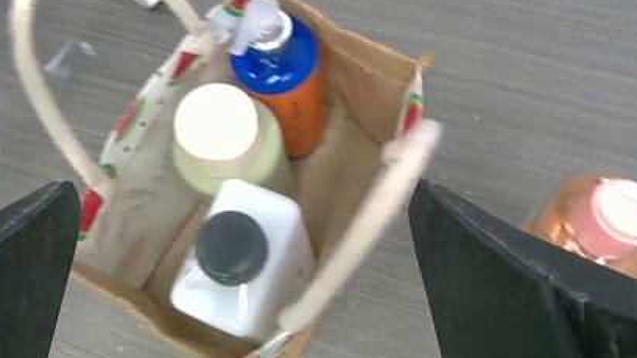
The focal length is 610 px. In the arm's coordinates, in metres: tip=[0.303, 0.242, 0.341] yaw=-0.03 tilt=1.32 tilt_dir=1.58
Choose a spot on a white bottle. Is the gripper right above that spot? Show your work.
White bottle: at (248, 268)
Going straight down, the gripper lands at: (300, 310)
Gap right in the picture ≈ -0.022 m
Gap up in the picture ≈ 0.015 m
Picture right, in the arm's axes = (cos(yaw), sin(yaw)) = (cos(-0.03), sin(-0.03)) = (1.000, -0.030)
Picture up, in the arm's axes = (-sin(yaw), cos(yaw)) = (0.030, 1.000)
Move = gap right × picture right + gap up × picture up = -0.022 × (1.000, -0.030) + 0.015 × (0.030, 1.000) = (-0.022, 0.016) m
New position = tip + move = (0.303, 0.242) + (-0.022, 0.016) = (0.281, 0.258) m
Distance to move = √((-0.022)² + 0.016²) = 0.027 m
Lined up (within 0.02 m)? 0.027 ≥ 0.02, so no
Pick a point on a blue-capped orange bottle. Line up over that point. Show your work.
Blue-capped orange bottle: at (276, 61)
Going straight down, the gripper lands at: (300, 310)
Gap right in the picture ≈ -0.010 m
Gap up in the picture ≈ 0.149 m
Picture right, in the arm's axes = (cos(yaw), sin(yaw)) = (cos(-0.03), sin(-0.03)) = (1.000, -0.030)
Picture up, in the arm's axes = (-sin(yaw), cos(yaw)) = (0.030, 1.000)
Move = gap right × picture right + gap up × picture up = -0.010 × (1.000, -0.030) + 0.149 × (0.030, 1.000) = (-0.006, 0.149) m
New position = tip + move = (0.303, 0.242) + (-0.006, 0.149) = (0.297, 0.391) m
Distance to move = √((-0.006)² + 0.149²) = 0.149 m
Already lined up (within 0.02 m)? 0.149 ≥ 0.02, so no
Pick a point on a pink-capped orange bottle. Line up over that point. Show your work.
Pink-capped orange bottle: at (608, 218)
Going straight down, the gripper lands at: (300, 310)
Gap right in the picture ≈ 0.134 m
Gap up in the picture ≈ 0.026 m
Picture right, in the arm's axes = (cos(yaw), sin(yaw)) = (cos(-0.03), sin(-0.03)) = (1.000, -0.030)
Picture up, in the arm's axes = (-sin(yaw), cos(yaw)) = (0.030, 1.000)
Move = gap right × picture right + gap up × picture up = 0.134 × (1.000, -0.030) + 0.026 × (0.030, 1.000) = (0.135, 0.022) m
New position = tip + move = (0.303, 0.242) + (0.135, 0.022) = (0.438, 0.264) m
Distance to move = √(0.135² + 0.022²) = 0.137 m
Already lined up (within 0.02 m)? 0.137 ≥ 0.02, so no
